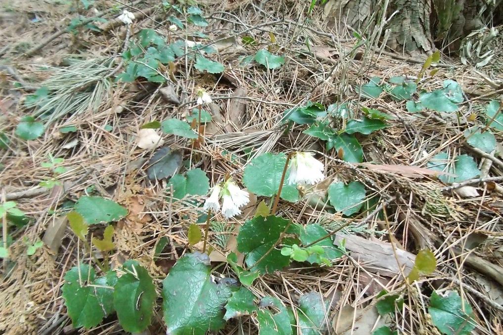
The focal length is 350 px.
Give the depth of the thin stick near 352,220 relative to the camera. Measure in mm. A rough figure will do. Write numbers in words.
three hundred ninety-six millimetres

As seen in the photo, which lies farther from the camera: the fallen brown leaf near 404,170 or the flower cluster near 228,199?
the fallen brown leaf

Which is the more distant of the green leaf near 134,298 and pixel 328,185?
pixel 328,185

